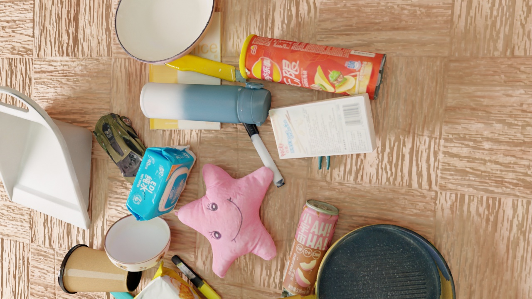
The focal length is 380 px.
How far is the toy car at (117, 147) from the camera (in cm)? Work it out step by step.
Edge pixels: (99, 117), (138, 170)
Real span parallel to the image plane ≈ 12.3 cm
Span in pixels = √((138 − 99)² + (170 − 117)²) = 66 px
Distance from the camera = focal length × real span / span in pixels = 380 × 12.3 / 66 = 70.8 cm
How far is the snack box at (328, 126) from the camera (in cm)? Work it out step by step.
Edge pixels: (273, 135), (373, 121)
Real span parallel to the image plane ≈ 15.4 cm
Span in pixels = √((373 − 273)² + (135 − 121)²) = 101 px
Distance from the camera = focal length × real span / span in pixels = 380 × 15.4 / 101 = 57.9 cm
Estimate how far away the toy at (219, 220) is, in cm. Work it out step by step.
Edge pixels: (219, 167), (219, 277)
Real span parallel to the image plane ≈ 18.7 cm
Span in pixels = 277 − 167 = 110 px
Distance from the camera = focal length × real span / span in pixels = 380 × 18.7 / 110 = 64.6 cm
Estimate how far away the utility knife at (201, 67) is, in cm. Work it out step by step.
Edge pixels: (166, 63), (245, 80)
Real span parallel to the image plane ≈ 14.2 cm
Span in pixels = √((245 − 166)² + (80 − 63)²) = 81 px
Distance from the camera = focal length × real span / span in pixels = 380 × 14.2 / 81 = 66.6 cm
